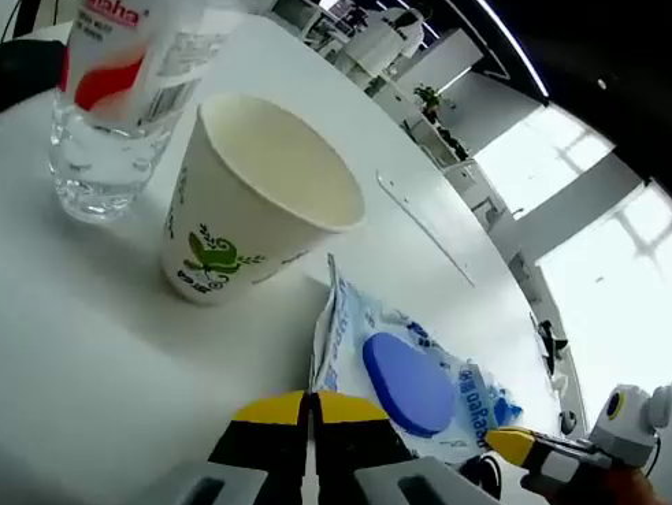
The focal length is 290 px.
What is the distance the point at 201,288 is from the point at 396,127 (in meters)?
0.85

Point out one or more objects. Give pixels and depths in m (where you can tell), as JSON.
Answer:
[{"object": "clear plastic bottle", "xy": [125, 75]}, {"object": "clear wet-wipe pack", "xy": [412, 377]}, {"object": "paper cup", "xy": [248, 199], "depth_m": 0.076}]

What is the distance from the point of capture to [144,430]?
7.8 centimetres

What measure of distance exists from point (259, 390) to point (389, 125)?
0.80 metres

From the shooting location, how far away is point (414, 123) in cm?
304.3

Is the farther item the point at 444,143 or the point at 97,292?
the point at 444,143

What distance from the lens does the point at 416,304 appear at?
0.29 metres

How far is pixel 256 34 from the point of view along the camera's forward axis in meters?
0.47

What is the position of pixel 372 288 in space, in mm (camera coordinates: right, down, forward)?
(32, 30, 245)

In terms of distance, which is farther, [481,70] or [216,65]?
[481,70]

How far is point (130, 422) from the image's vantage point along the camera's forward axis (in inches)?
3.00

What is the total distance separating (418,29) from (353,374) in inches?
106.61

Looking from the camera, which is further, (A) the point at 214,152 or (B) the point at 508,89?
(B) the point at 508,89

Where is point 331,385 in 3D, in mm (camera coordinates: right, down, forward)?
(-1, 71, 143)

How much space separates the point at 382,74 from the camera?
250.2cm

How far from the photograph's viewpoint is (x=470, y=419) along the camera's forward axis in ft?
0.68

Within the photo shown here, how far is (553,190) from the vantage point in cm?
268.5

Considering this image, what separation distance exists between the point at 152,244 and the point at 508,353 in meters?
0.63
